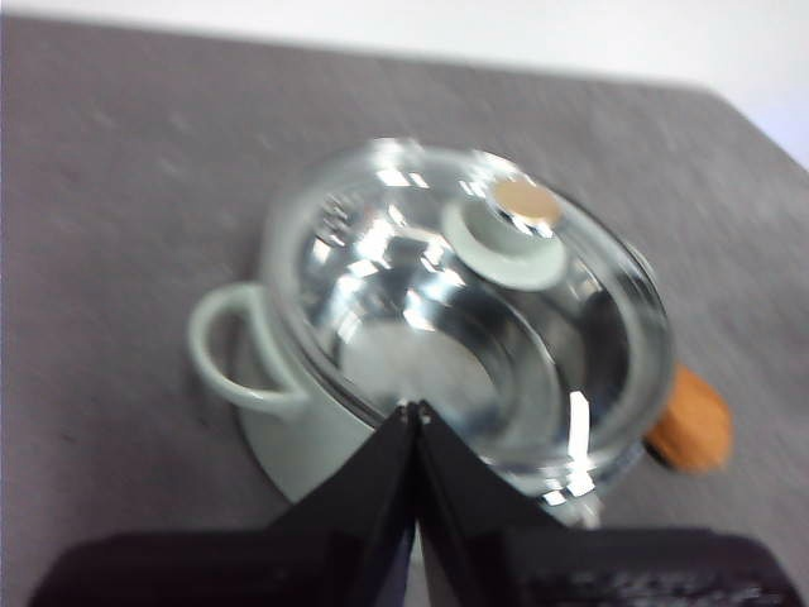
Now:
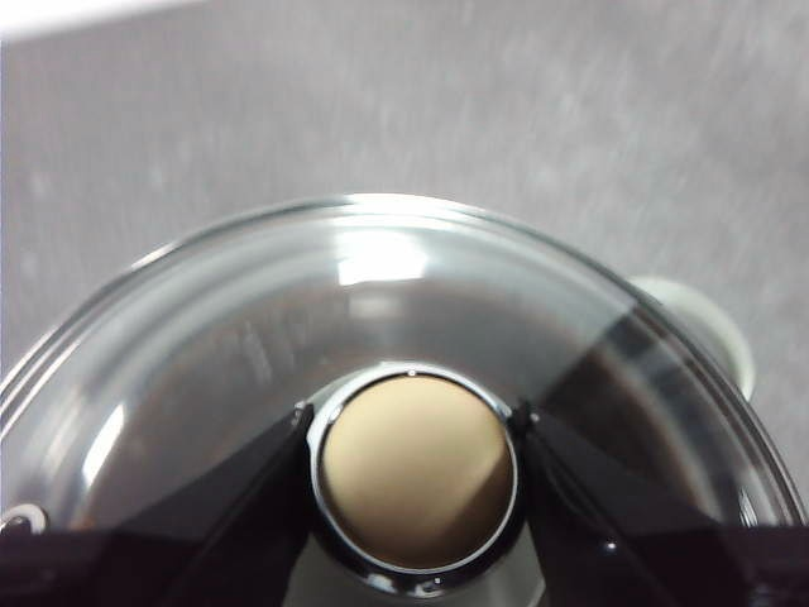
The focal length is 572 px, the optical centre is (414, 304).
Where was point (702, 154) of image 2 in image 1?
[632, 218]
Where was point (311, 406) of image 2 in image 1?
on the gripper
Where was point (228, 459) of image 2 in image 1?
on the gripper
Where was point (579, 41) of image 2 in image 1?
[559, 131]
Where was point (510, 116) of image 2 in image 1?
[509, 161]
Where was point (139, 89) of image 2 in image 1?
[245, 68]
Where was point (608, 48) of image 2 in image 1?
[578, 141]
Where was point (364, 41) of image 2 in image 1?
[412, 87]
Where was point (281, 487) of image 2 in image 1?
on the gripper
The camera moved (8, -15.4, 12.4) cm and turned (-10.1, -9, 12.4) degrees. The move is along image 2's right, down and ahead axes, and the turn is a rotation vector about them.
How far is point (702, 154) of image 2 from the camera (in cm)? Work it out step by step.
Match in image 1: (632, 218)
Lens distortion: small
With the camera's turn undone = (632, 218) rotated by (10.1, 9, -12.4) degrees = (718, 38)
Parallax in y = 38 − 154 = -116 px
Pixels from centre = 38 − 304 = -266 px
Depth = (focal length × move down − pixels from centre × move ahead) / parallax = (572 × (-15.4) − (-266) × 12.4) / (-116) = (-8808.8 − (-3298.4)) / (-116) = -5510.4 / (-116) = 47.5 cm
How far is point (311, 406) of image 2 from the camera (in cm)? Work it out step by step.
Match in image 1: it moves with the camera, so can't triangulate
Depth by eye ≈ 12.7 cm
